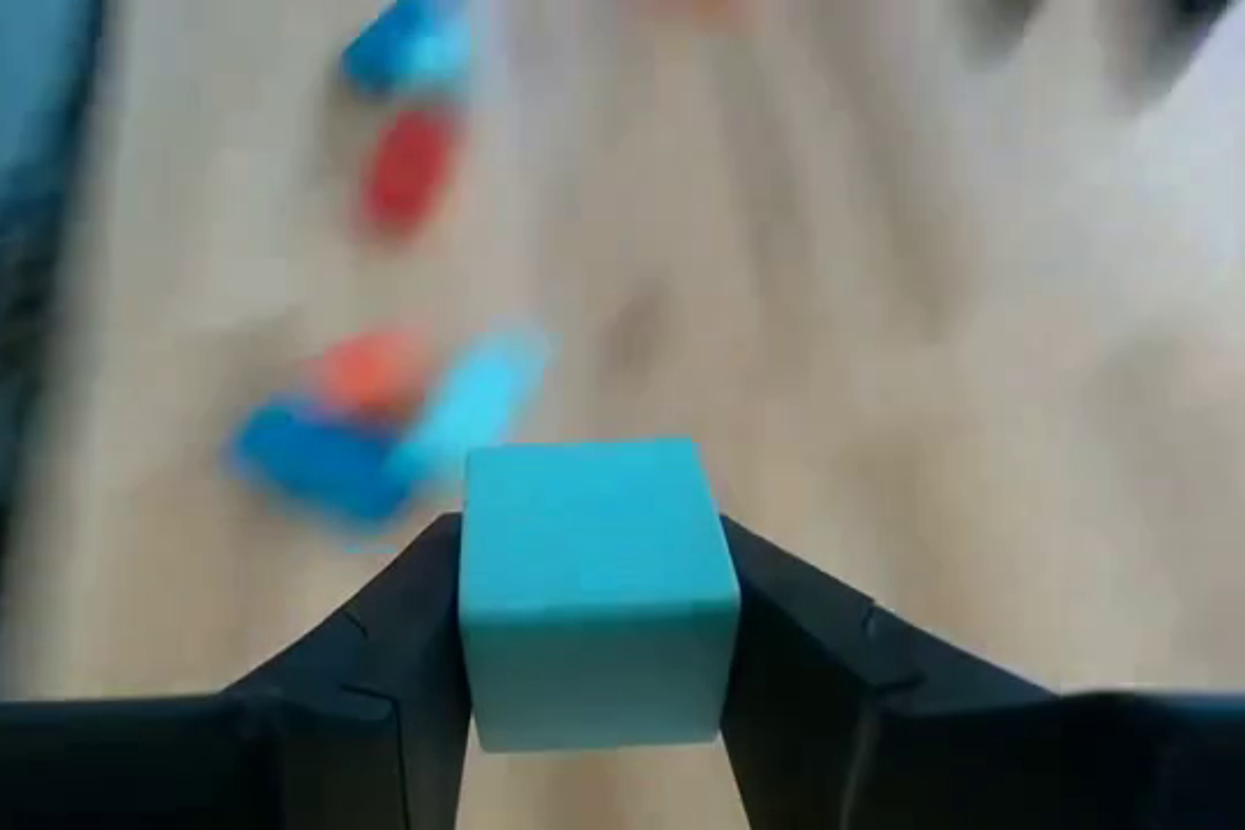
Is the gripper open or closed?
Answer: The gripper is closed on a cube.
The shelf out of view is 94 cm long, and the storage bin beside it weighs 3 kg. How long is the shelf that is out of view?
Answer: 94 cm
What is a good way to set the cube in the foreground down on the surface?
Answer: Lower it gently, flat side down
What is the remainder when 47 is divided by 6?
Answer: 5
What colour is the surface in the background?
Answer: The surface is a light beige or tan colour.
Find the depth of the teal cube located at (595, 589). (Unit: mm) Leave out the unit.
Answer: 80
